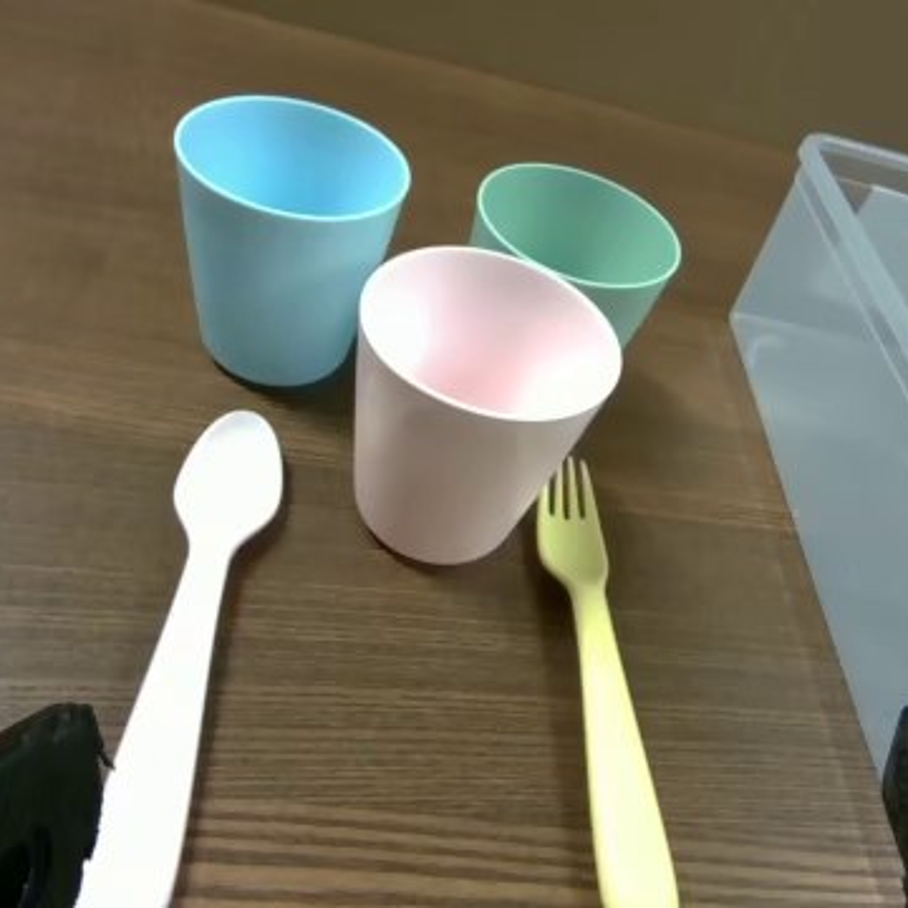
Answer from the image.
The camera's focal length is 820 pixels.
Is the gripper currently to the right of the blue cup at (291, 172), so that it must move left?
Yes.

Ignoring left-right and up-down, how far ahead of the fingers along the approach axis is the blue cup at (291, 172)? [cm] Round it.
25 cm.

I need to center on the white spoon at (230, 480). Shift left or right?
Left.

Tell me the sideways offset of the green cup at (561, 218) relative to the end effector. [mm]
Right 25 mm.

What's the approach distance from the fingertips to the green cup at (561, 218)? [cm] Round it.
26 cm.

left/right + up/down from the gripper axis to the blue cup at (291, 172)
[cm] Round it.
Left 8 cm, up 3 cm.

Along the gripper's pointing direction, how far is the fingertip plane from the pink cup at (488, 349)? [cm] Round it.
19 cm.

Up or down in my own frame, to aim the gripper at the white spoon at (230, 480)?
Down.

